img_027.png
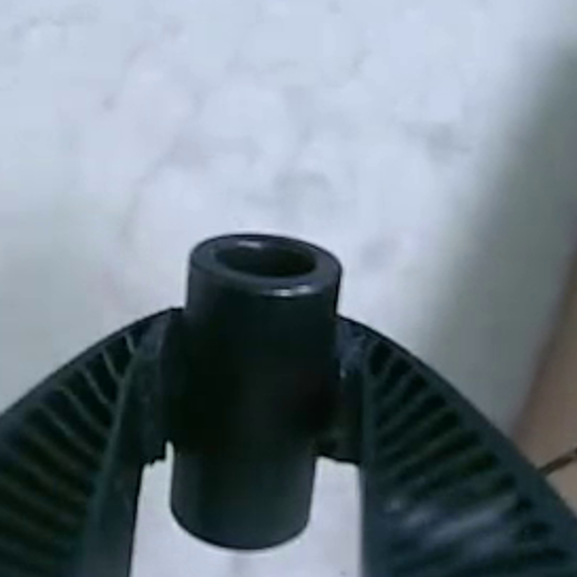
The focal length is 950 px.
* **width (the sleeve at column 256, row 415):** 2.0 cm
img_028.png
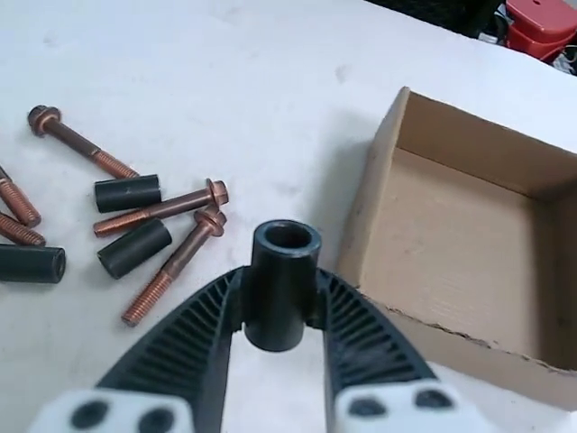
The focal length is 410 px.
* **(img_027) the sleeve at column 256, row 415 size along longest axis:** 4.2 cm
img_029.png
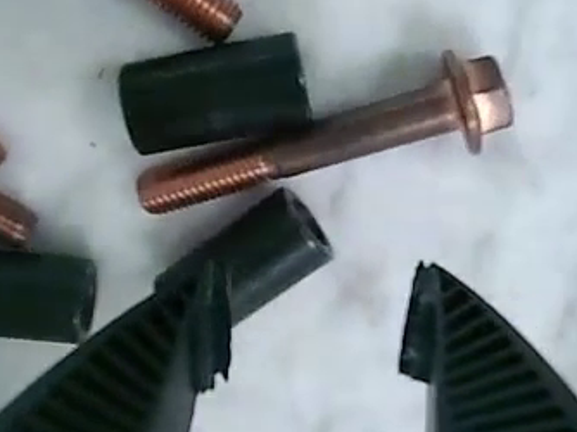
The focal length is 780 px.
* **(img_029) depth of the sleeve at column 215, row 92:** 13.3 cm
